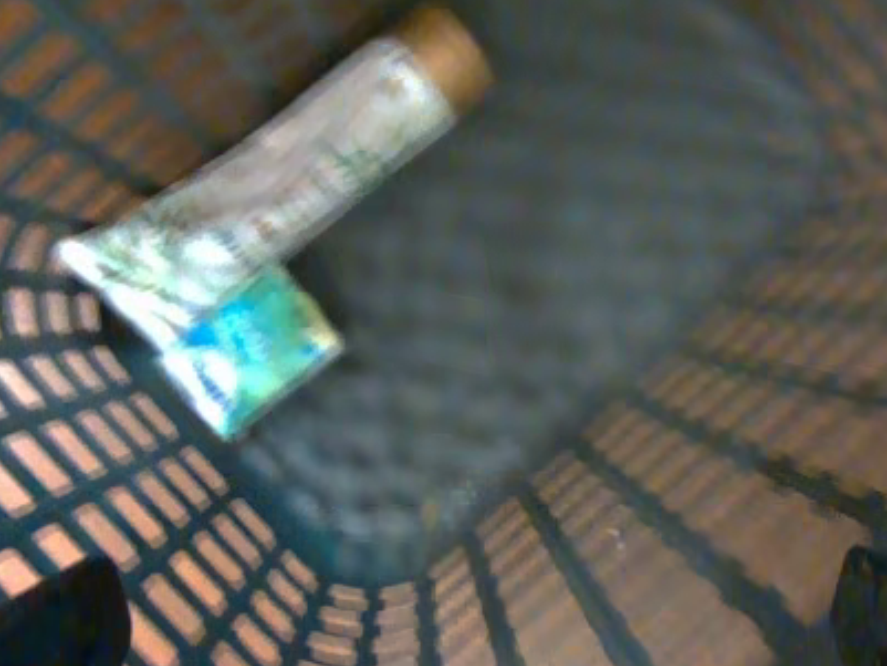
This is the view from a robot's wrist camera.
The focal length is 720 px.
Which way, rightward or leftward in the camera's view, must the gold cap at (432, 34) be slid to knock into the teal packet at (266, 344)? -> leftward
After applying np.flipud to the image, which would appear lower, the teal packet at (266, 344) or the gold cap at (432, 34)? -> the gold cap
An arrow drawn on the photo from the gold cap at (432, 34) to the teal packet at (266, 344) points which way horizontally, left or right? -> left
